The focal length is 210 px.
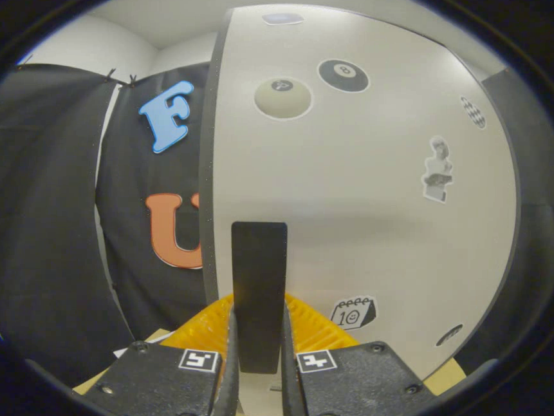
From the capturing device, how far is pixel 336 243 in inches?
6.72

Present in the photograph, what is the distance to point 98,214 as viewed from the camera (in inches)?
26.27

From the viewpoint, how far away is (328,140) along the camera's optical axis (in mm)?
172

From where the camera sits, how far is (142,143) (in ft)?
2.311

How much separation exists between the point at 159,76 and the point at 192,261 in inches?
41.78

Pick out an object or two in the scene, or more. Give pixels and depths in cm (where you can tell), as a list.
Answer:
- pale cabinet door (354, 193): 17.1 cm
- dark handle (260, 290)

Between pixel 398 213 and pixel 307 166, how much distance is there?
0.098 m

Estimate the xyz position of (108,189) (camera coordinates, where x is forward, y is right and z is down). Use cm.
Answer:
(68.1, -73.2, -10.2)

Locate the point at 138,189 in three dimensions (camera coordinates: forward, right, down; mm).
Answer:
(694, -550, -90)

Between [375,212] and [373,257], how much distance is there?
4.6cm

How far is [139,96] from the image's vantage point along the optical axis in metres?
0.715

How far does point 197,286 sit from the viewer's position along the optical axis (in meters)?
0.684

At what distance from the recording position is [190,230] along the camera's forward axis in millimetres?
693

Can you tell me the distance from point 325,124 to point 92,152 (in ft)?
3.242

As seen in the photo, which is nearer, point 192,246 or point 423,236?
point 423,236

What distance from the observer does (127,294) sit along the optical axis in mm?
674

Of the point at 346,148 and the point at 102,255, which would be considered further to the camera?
the point at 102,255

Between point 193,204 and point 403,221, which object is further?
point 193,204
